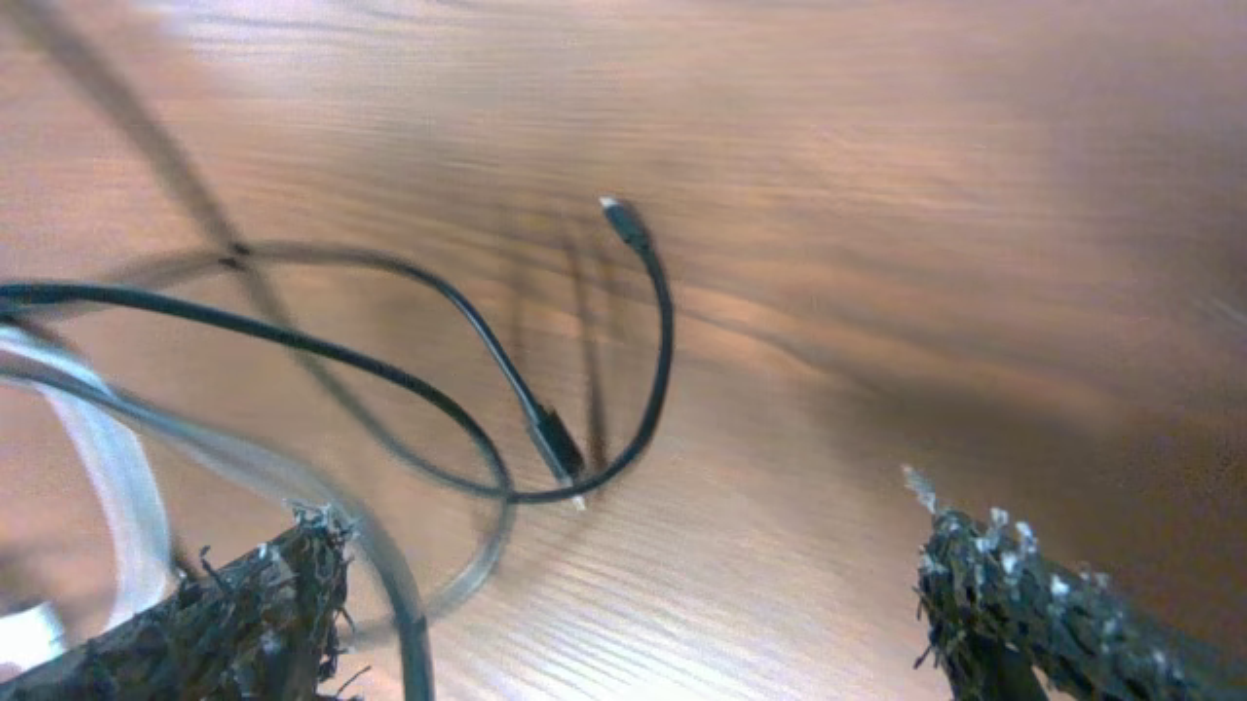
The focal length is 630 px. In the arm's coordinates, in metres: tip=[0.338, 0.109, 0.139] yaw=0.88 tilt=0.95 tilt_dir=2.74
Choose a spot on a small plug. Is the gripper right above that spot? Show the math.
Small plug: pixel (548, 431)
Where the gripper would land: (777, 628)
Error right in the picture ≈ -0.090 m
Error up in the picture ≈ 0.081 m
Picture right, in the arm's axes = (cos(yaw), sin(yaw)) = (cos(0.88), sin(0.88)) = (0.637, 0.771)
Picture up, in the arm's axes = (-sin(yaw), cos(yaw)) = (-0.771, 0.637)
Move = error right × picture right + error up × picture up = -0.090 × (0.637, 0.771) + 0.081 × (-0.771, 0.637) = (-0.120, -0.018) m
Goal = tip + move = (0.338, 0.109) + (-0.120, -0.018) = (0.218, 0.091) m
Distance to move = √((-0.120)² + (-0.018)²) = 0.121 m
Lined up (within 0.02 m)? 0.121 ≥ 0.02, so no
